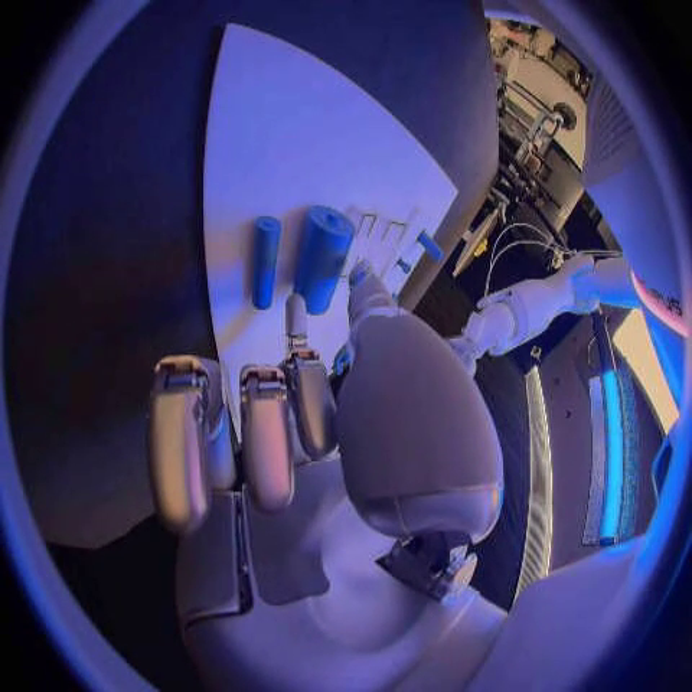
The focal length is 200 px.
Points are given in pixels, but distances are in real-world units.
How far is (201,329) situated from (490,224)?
1893 mm

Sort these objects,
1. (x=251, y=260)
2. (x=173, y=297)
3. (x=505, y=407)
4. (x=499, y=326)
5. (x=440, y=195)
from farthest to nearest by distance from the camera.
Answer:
(x=505, y=407) → (x=499, y=326) → (x=440, y=195) → (x=251, y=260) → (x=173, y=297)

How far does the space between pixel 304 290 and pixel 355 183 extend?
0.253 ft

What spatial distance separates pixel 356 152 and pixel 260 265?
0.091 meters

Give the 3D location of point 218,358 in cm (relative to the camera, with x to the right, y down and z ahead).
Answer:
(-10.3, 0.9, 14.2)

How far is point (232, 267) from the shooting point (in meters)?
0.104

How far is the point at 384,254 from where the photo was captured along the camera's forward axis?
0.651 ft

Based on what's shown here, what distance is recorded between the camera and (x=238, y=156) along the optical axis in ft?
0.218

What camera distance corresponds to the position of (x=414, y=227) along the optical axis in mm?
246

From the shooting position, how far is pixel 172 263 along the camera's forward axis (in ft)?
0.244

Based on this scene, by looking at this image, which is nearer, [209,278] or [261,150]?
[261,150]

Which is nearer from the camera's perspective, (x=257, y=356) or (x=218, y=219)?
(x=218, y=219)

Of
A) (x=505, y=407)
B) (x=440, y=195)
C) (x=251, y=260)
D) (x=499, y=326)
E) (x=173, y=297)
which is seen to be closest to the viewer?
(x=173, y=297)

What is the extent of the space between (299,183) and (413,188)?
0.146m

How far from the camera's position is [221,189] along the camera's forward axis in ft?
0.232

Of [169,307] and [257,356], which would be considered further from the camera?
[257,356]

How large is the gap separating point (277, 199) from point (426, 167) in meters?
0.176

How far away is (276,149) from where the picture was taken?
0.250 ft

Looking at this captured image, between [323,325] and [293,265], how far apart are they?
110mm

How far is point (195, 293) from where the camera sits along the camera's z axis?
96 millimetres

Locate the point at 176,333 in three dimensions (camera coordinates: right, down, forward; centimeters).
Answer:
(-10.8, -0.5, 10.0)

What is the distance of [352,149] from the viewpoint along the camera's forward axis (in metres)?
0.106

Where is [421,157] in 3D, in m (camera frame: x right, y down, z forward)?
(0.082, -0.154, 0.155)
